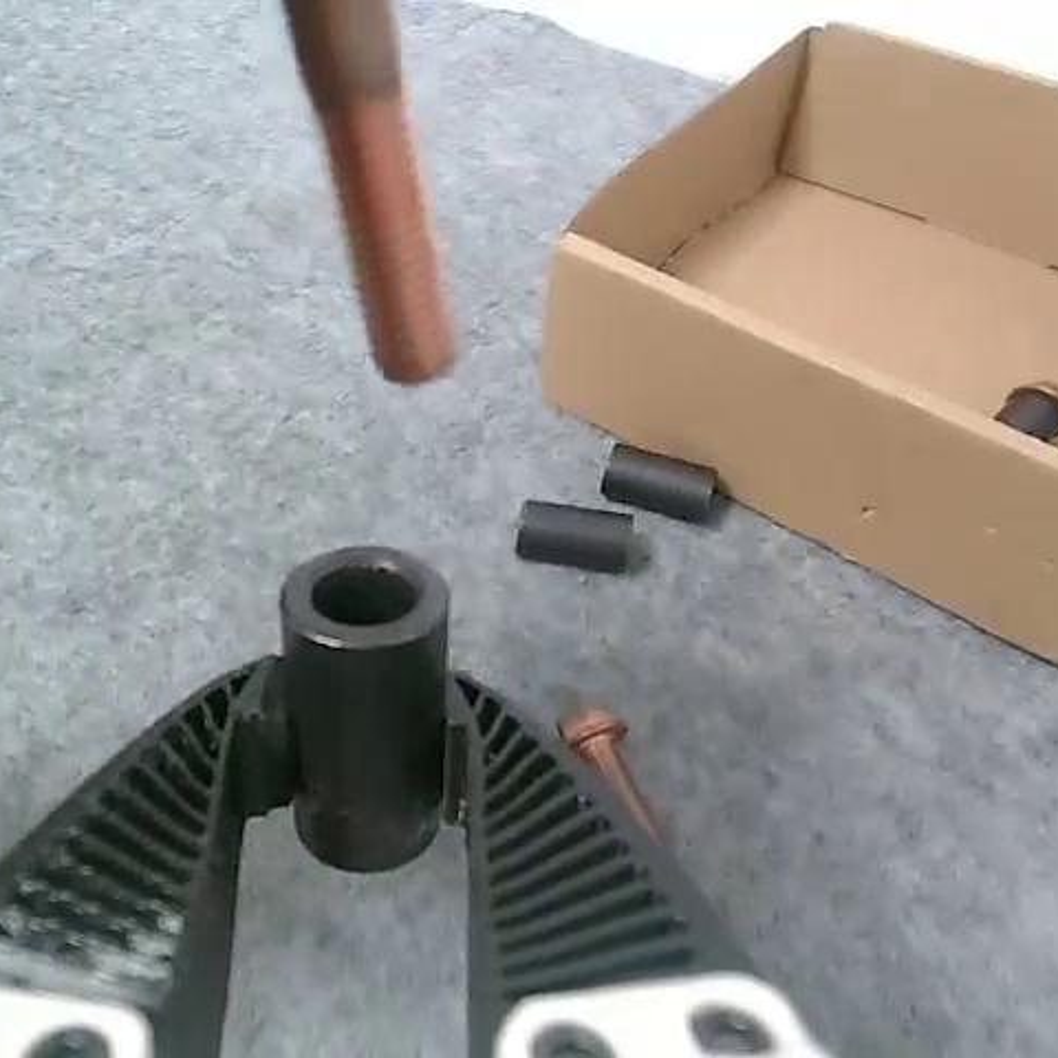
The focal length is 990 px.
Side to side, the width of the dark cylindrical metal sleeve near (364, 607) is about 2 centimeters.
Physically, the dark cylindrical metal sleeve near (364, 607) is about 4 centimeters in length.
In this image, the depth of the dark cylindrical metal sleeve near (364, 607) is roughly 12 centimeters.
